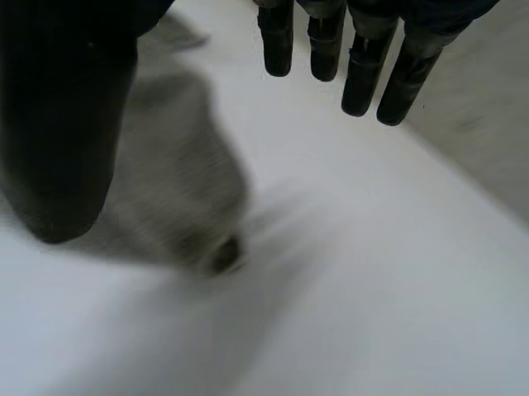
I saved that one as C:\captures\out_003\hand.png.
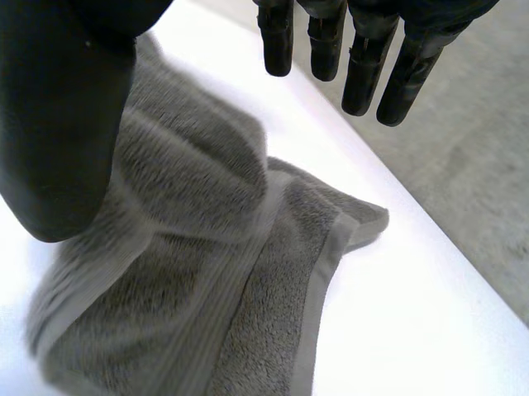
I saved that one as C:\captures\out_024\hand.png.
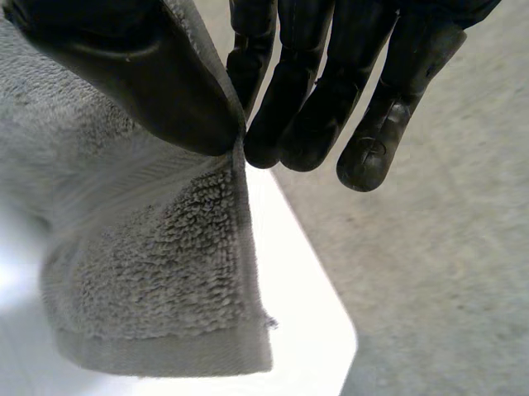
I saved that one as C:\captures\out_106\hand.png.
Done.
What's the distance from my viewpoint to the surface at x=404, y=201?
~611 millimeters
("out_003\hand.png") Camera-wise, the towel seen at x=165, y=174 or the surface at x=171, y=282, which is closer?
the surface at x=171, y=282
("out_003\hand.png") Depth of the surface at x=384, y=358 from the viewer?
~252 millimeters
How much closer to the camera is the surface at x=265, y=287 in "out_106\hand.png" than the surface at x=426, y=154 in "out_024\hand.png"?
109 millimeters
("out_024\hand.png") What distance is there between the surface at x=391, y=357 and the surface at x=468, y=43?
~580 millimeters
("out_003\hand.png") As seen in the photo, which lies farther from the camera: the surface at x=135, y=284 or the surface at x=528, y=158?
the surface at x=528, y=158
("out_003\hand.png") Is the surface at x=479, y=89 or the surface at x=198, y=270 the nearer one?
the surface at x=198, y=270
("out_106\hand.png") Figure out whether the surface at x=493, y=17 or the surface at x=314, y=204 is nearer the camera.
the surface at x=493, y=17
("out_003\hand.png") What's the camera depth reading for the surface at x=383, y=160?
~478 millimeters
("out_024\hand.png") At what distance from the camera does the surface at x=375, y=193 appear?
~552 millimeters
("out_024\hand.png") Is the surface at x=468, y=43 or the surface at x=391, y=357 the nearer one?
the surface at x=391, y=357
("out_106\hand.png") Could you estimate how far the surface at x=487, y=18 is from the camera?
~504 millimeters
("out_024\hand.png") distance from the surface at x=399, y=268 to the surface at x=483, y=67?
~423 millimeters
